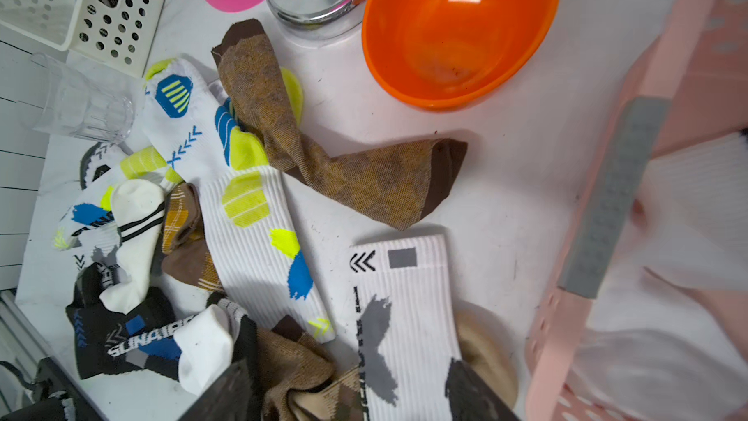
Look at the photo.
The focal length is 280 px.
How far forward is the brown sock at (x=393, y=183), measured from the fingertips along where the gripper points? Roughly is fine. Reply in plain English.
Still 138 mm.
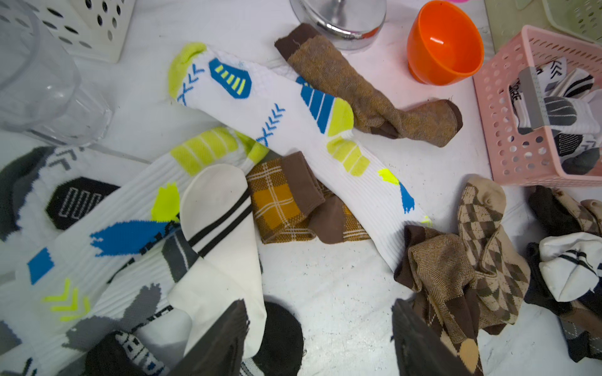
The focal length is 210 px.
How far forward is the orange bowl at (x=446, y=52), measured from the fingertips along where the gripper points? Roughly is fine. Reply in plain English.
Still 320 mm.
